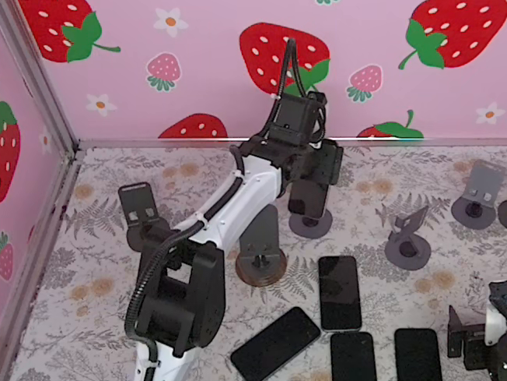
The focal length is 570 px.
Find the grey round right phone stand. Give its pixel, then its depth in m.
(475, 207), 1.104 m
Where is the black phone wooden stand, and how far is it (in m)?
(292, 331), 0.952 m
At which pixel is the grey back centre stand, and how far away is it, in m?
(318, 225), 1.106 m
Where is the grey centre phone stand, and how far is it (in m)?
(405, 247), 1.043 m
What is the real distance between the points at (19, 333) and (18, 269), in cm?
14.4
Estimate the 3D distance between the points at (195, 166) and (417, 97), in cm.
48.6
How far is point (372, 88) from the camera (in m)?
1.173
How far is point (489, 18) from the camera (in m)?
1.052
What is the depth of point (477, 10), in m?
1.044
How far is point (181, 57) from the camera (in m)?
1.108
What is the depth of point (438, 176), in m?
1.182
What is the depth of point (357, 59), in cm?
112.2
